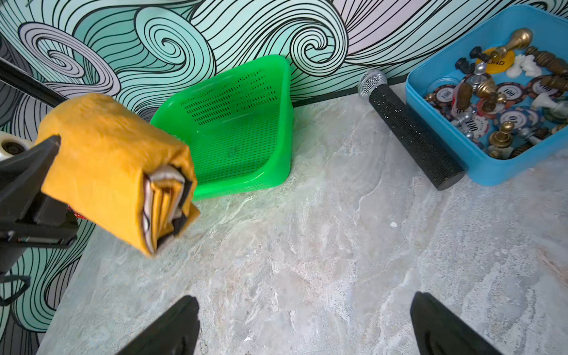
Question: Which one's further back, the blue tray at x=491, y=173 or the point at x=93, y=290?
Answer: point at x=93, y=290

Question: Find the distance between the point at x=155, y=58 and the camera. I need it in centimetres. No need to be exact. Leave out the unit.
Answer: 51

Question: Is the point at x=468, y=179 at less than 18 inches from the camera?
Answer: yes

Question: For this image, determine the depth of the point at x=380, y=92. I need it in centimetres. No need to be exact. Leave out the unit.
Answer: 35

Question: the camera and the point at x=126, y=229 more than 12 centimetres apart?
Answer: yes

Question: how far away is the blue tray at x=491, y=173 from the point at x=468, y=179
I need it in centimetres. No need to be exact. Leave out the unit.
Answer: 3

